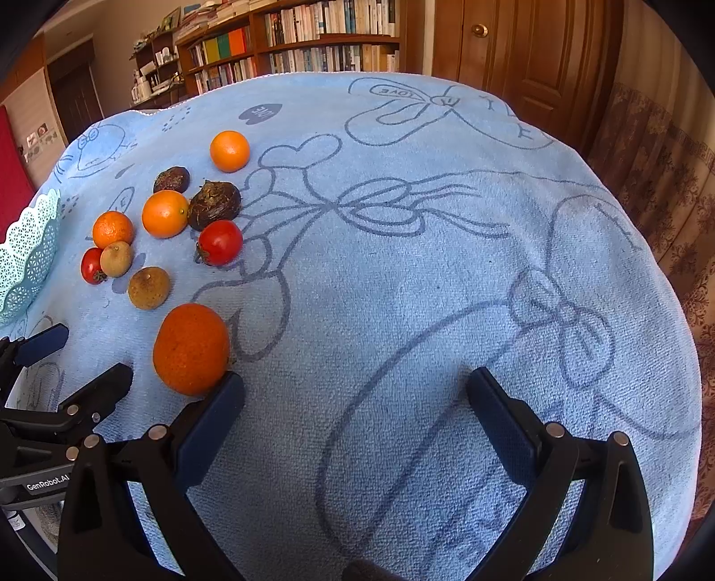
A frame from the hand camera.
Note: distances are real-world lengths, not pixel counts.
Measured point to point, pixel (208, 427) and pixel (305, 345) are 6 centimeters apart.
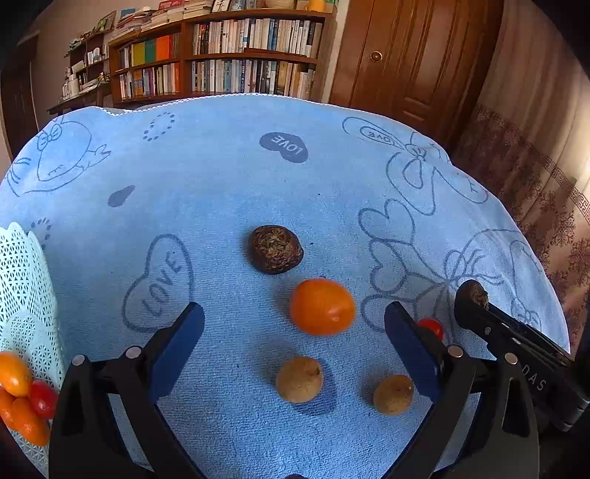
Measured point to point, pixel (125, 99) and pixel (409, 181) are 197 centimeters apart.
